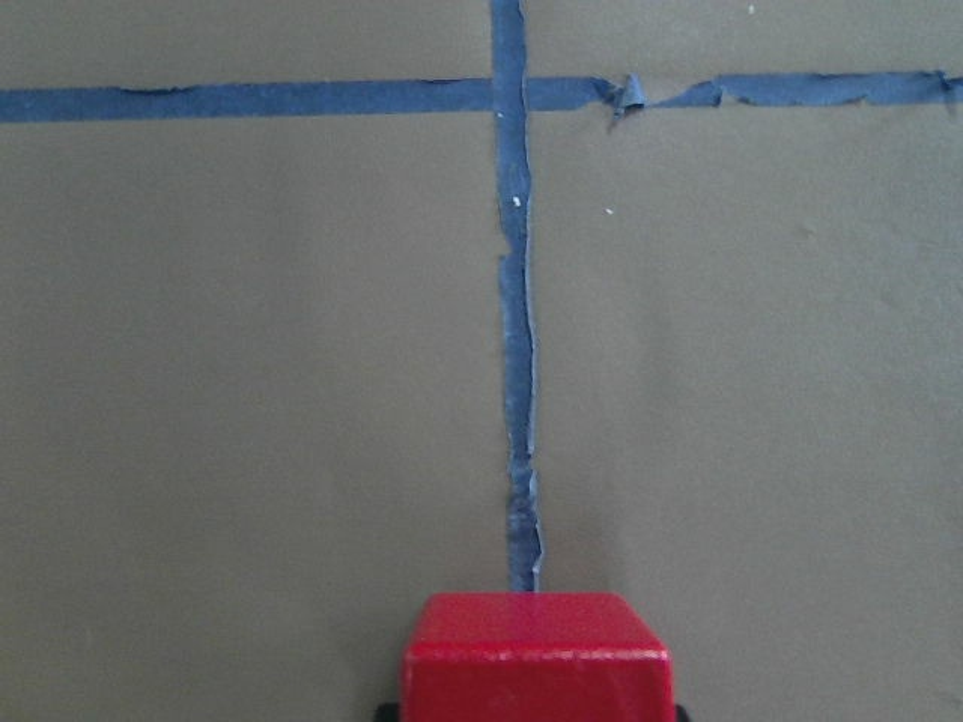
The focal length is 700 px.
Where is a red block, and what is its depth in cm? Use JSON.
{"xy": [489, 658], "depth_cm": 12.8}
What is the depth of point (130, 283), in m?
0.191
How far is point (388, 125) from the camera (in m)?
0.198
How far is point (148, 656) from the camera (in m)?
0.178
